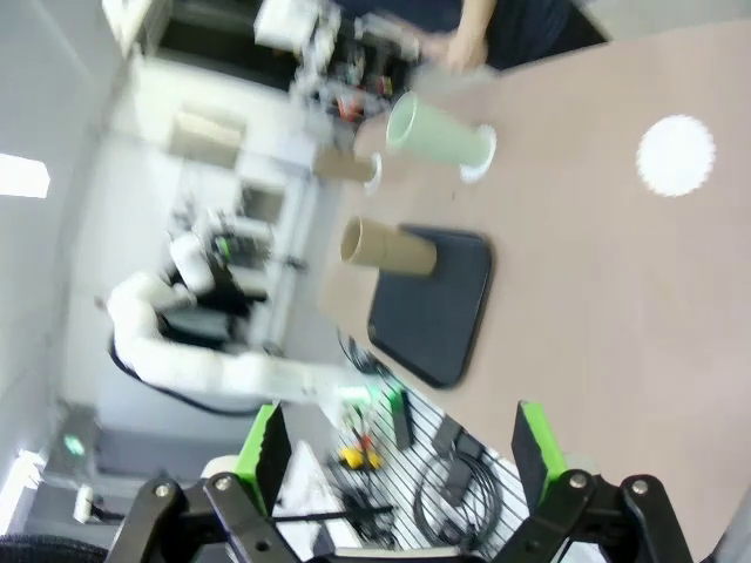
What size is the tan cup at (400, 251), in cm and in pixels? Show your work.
Physical span ≈ 16.9 cm
Edge pixels: (343, 237), (435, 260)
Span in the image = √((435 − 343)² + (260 − 237)²) = 95 px
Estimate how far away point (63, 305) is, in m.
3.601
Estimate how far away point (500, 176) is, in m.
0.635
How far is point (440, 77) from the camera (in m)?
2.562
